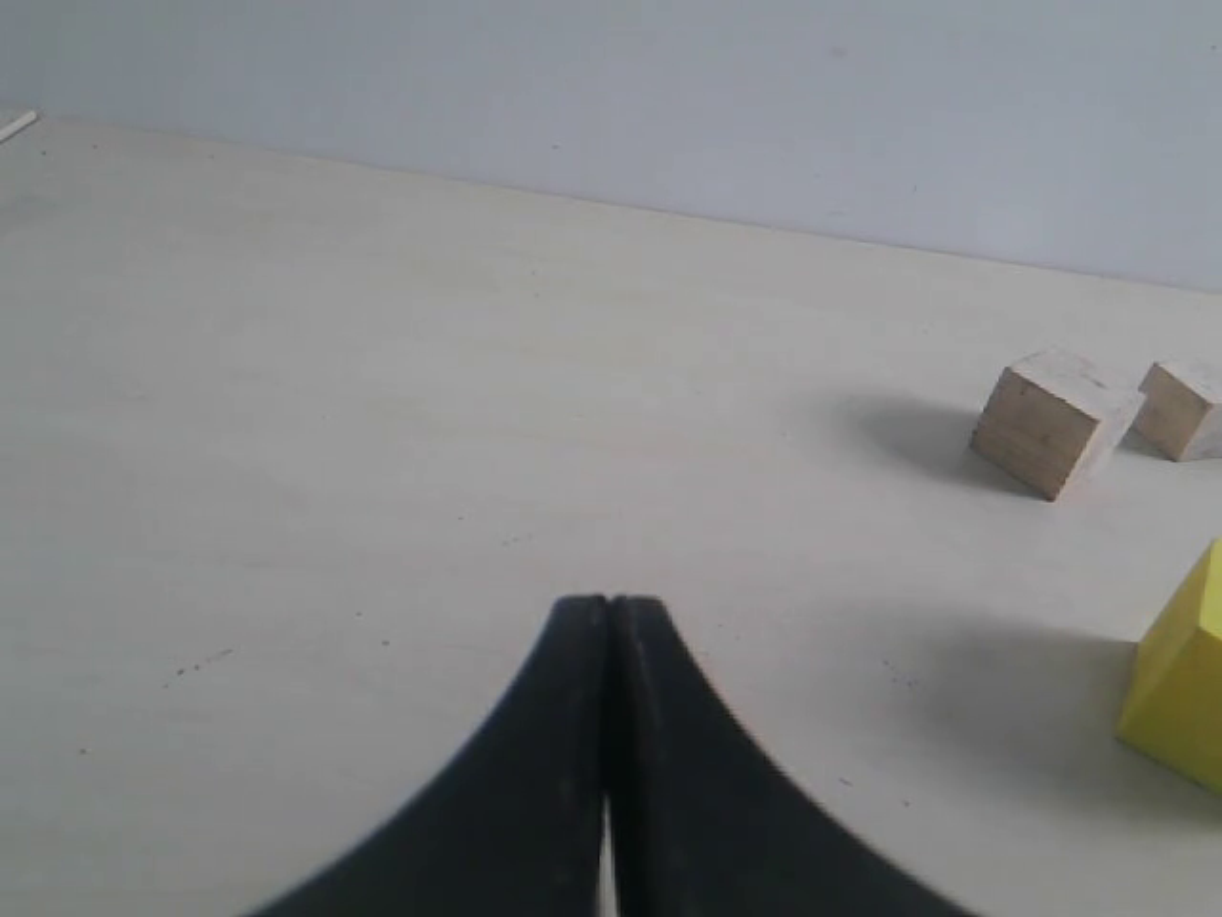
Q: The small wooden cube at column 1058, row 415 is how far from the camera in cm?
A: approximately 44.3 cm
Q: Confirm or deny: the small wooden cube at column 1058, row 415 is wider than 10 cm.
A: no
